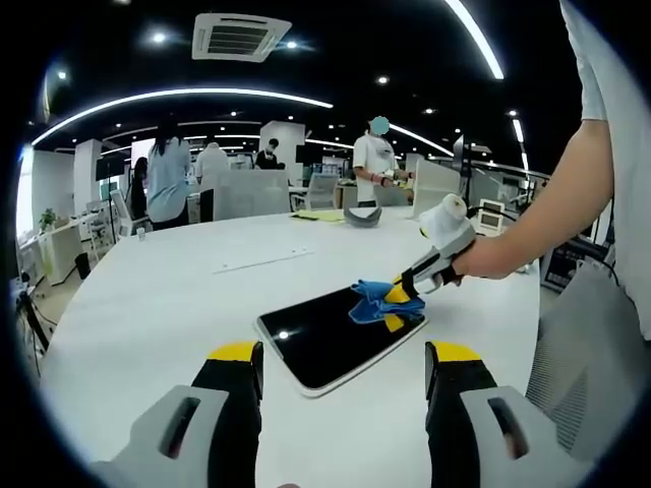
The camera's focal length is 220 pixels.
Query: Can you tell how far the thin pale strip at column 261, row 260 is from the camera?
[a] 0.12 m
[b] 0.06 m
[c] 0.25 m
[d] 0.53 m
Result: [d] 0.53 m
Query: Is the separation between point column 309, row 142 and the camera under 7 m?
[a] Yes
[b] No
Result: [a] Yes
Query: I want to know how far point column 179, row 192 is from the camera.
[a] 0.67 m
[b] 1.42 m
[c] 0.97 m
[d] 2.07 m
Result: [b] 1.42 m
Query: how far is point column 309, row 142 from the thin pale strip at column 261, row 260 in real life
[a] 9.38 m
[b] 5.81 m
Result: [b] 5.81 m
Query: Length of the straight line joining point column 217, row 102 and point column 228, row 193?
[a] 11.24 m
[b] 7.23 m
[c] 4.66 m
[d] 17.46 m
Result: [c] 4.66 m
